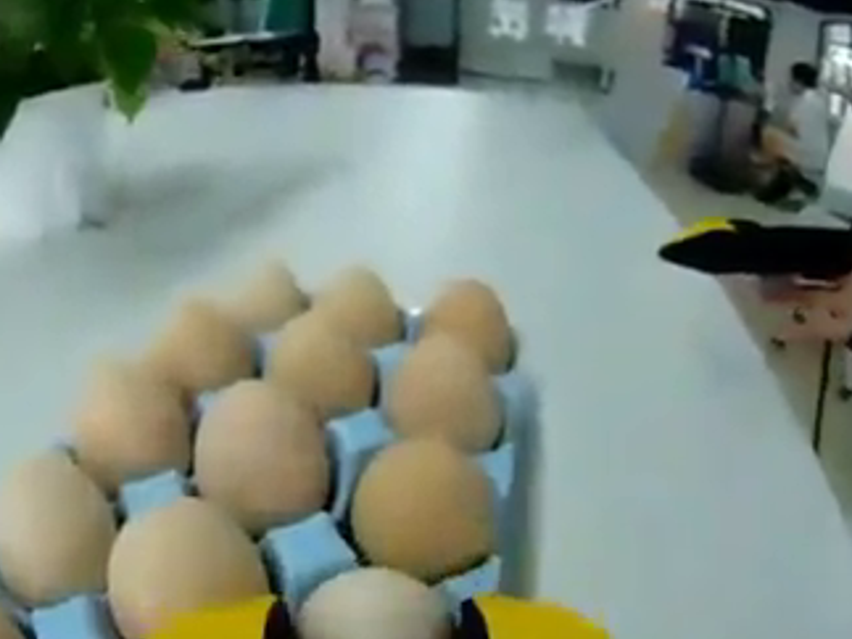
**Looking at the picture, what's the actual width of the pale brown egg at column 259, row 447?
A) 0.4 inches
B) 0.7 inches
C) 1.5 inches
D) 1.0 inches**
C)

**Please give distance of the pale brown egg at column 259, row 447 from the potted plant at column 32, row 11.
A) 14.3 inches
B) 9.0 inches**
A)

